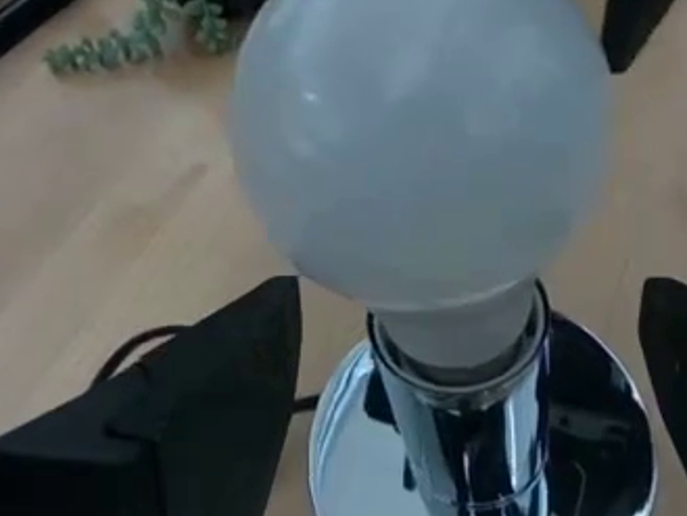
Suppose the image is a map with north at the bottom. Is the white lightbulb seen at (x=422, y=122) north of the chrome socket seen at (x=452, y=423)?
no

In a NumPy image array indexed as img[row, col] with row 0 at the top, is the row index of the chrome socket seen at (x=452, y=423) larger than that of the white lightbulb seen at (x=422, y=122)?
yes

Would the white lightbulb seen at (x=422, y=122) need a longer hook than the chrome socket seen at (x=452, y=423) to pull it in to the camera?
no

